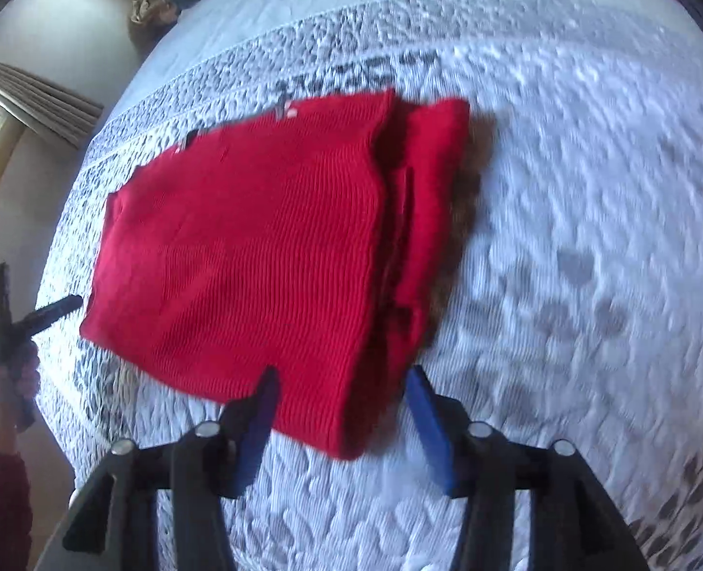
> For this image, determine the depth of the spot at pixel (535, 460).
7 cm.
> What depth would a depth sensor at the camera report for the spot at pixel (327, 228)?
18 cm.
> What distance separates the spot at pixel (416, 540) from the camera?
12 cm.
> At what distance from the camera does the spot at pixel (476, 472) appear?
6 cm.
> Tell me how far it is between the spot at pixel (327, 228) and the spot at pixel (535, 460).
16 cm.
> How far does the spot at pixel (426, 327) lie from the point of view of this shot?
16 cm.
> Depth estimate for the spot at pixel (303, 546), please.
15 cm.
